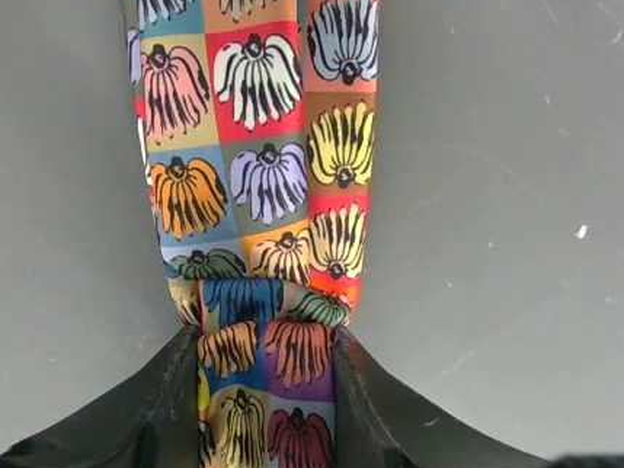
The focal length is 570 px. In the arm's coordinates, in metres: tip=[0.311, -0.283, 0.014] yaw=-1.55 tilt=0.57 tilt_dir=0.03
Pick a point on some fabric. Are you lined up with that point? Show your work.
Fabric: at (250, 26)
Where the gripper would land: (267, 339)
Offset right in the image ~ -0.002 m
Offset up in the image ~ 0.075 m
Image right, in the arm's axes = (cos(yaw), sin(yaw)) = (cos(-1.55), sin(-1.55)) = (0.021, -1.000)
Image up, in the arm's axes = (-sin(yaw), cos(yaw)) = (1.000, 0.021)
Move = offset right * image right + offset up * image up = -0.002 * (0.021, -1.000) + 0.075 * (1.000, 0.021) = (0.075, 0.004) m
Target = tip + move = (0.311, -0.283) + (0.075, 0.004) = (0.386, -0.279) m
Length of the move = sqrt(0.075**2 + 0.004**2) = 0.075 m
Lined up (within 0.02 m)? 0.075 >= 0.02, so no
